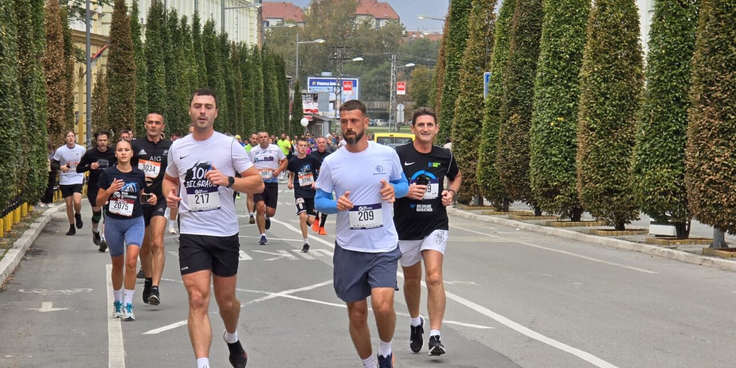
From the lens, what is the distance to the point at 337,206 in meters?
7.48

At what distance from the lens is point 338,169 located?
24.9 ft

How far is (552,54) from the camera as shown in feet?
82.3

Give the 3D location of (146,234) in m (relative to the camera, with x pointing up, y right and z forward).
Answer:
(-0.56, -2.48, 12.13)

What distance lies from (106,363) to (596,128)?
624 inches

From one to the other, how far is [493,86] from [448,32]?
6.58 metres

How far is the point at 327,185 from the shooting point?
7664 mm

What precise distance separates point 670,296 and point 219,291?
22.1ft

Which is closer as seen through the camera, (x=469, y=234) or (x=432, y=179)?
(x=432, y=179)

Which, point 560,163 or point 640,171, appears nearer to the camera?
point 640,171

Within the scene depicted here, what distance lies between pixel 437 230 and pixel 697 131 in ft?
32.2

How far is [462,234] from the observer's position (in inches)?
901

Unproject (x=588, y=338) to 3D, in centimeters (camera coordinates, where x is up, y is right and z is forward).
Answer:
(-138, 196, 965)

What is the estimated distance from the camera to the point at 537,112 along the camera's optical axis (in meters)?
25.7

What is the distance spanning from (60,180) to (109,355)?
543 inches

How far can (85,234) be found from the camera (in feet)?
70.1

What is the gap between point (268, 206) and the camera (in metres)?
20.5

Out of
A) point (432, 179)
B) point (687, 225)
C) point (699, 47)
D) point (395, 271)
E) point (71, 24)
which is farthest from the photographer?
point (71, 24)

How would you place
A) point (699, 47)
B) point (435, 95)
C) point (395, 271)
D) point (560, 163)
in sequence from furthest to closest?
1. point (435, 95)
2. point (560, 163)
3. point (699, 47)
4. point (395, 271)

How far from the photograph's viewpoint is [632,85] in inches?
891

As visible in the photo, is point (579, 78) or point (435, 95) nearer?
point (579, 78)

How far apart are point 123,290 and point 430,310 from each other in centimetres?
384

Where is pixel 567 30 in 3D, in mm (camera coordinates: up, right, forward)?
(3503, 4568, 24766)
